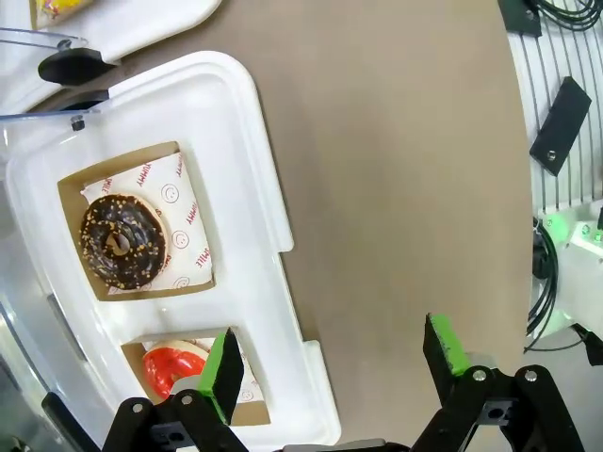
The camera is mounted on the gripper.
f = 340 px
Give the depth of the red donut located at (x=172, y=364) relative to the camera. Answer in inches. Roughly is fine. Just the number.
13
depth from camera for the paper liners located at (x=187, y=216)
Answer in inches. Roughly is fine. Just the number.
12
Estimate the real-world distance between the paper liners located at (x=187, y=216) and the red donut located at (x=172, y=364). Answer in inches. Roughly is fine. Just the number.
6
